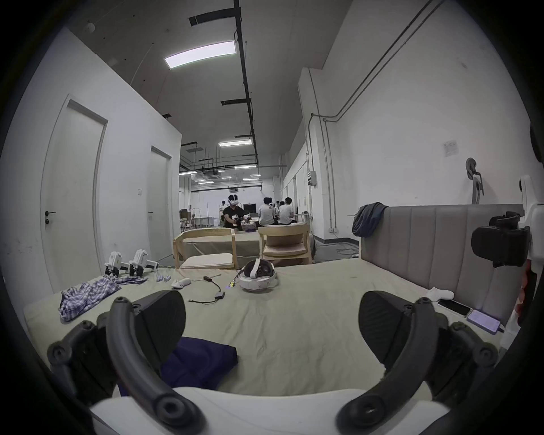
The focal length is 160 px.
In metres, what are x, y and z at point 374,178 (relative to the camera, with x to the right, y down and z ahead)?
(1.888, -0.733, 2.530)

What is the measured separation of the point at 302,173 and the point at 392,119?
151.31 inches

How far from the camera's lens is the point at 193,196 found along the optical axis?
7008 millimetres

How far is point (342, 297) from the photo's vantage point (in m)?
0.600

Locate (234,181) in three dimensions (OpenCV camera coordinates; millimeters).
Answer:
(-1833, -1789, 7540)

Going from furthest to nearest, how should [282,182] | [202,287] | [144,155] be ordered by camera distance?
1. [282,182]
2. [144,155]
3. [202,287]

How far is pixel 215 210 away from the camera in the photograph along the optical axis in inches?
278.04

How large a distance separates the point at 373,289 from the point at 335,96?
465.8 cm

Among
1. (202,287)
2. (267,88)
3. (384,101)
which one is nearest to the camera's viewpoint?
(202,287)

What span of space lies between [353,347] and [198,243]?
2150 mm

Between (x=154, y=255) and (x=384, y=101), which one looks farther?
(x=154, y=255)

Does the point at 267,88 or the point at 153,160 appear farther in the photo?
the point at 267,88

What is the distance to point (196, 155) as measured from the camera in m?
7.624

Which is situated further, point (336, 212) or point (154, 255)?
point (336, 212)

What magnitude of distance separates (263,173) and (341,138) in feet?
15.069

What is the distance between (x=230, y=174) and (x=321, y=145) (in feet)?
16.666

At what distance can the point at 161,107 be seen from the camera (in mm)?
4336

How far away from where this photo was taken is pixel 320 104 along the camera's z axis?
3647 millimetres

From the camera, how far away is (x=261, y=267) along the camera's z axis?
2.860 ft

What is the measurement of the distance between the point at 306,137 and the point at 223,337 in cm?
505.9

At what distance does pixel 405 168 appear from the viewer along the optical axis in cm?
173.6

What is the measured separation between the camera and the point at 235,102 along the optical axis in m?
5.036

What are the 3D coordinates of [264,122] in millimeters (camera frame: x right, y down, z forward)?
(-352, -4294, 6409)
